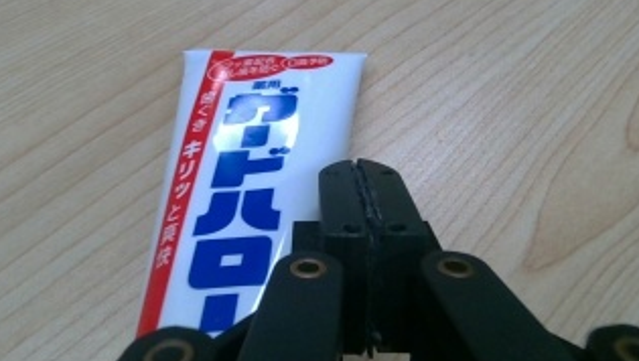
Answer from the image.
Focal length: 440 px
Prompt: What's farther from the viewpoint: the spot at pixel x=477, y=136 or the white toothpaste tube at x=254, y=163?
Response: The spot at pixel x=477, y=136.

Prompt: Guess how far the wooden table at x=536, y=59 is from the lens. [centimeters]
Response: About 15.7 centimetres.

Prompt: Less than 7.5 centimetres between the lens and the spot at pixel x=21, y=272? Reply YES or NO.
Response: NO.

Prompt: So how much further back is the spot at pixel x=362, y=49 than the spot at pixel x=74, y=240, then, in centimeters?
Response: About 2.9 centimetres.

